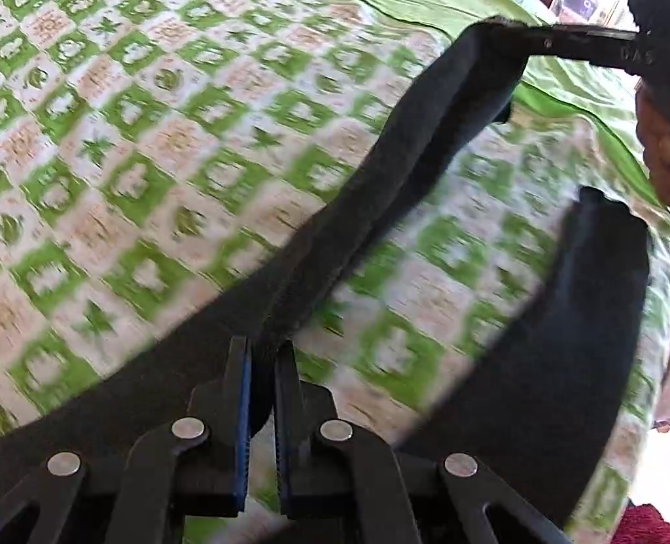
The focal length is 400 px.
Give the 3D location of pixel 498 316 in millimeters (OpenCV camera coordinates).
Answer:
(99, 27, 229)

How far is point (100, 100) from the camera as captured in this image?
0.788ft

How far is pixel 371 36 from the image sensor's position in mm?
340

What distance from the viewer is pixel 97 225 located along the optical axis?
0.706 ft

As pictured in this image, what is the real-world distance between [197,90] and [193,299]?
0.536 ft

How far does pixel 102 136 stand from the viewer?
0.236 meters

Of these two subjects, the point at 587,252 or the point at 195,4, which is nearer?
the point at 587,252

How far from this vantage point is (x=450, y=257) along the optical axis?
0.242m

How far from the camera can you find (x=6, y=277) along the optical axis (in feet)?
0.589

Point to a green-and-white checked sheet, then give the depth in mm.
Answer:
(61, 173), 219 mm

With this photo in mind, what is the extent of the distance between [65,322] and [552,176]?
1.202 ft

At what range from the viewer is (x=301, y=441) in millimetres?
76

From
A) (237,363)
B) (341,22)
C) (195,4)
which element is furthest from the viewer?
(341,22)

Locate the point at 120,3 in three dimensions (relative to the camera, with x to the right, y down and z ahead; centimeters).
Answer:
(-18.8, -25.0, 27.2)

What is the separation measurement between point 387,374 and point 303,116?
0.188 meters

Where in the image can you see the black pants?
(374, 199)

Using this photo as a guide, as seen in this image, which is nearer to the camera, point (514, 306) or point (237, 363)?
point (237, 363)

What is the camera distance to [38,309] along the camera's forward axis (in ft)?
0.589

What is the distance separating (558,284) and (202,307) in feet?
0.752
